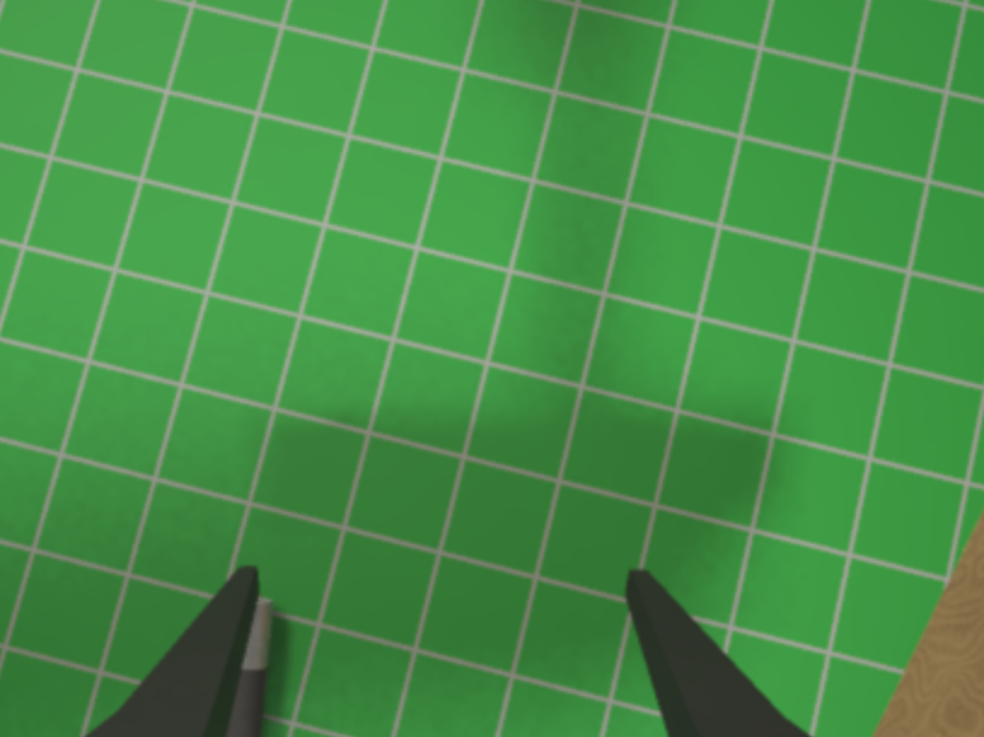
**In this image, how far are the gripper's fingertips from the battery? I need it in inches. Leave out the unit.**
3.7

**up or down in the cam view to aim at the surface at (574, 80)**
up

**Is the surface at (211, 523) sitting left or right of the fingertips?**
left

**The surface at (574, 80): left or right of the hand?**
right

